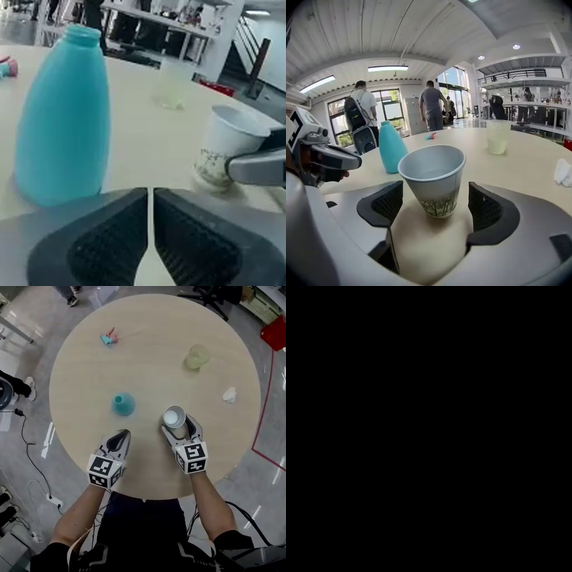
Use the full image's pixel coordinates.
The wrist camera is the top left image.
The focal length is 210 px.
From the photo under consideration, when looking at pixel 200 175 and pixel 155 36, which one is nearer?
pixel 200 175

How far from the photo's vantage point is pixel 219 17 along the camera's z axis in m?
2.019

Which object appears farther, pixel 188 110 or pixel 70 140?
pixel 188 110

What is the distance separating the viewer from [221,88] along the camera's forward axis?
199.4 centimetres

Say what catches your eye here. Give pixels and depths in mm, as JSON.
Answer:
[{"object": "teal flask-shaped container", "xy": [64, 118], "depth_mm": 135}]

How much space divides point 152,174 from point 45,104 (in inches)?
5.76

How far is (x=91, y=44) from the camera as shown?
0.126m

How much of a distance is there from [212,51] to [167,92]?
92.50 inches

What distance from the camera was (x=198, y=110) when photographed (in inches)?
19.12

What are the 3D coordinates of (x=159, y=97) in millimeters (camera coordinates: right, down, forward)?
(37, -100, 451)

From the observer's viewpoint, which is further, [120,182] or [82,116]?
[120,182]

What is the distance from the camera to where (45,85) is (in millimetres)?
128

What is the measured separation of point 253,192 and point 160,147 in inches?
5.46

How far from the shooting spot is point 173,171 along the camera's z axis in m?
0.256

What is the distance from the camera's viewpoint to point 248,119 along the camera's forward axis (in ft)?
0.790

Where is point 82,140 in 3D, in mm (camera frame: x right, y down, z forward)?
(-42, -1, 144)

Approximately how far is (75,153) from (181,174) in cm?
14.6

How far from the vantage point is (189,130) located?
0.372m
